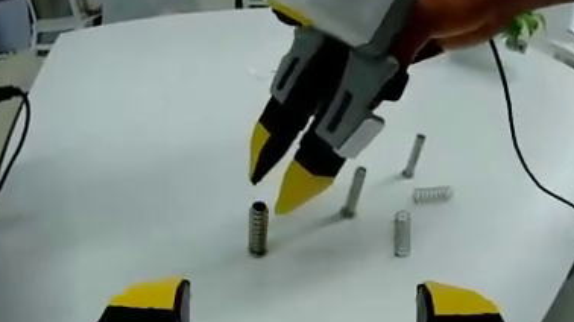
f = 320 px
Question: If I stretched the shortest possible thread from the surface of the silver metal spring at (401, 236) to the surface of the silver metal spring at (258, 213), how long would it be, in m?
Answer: 0.120

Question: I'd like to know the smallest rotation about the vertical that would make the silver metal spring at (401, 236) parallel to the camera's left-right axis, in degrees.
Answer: 79

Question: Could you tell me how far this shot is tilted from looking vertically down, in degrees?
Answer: 53

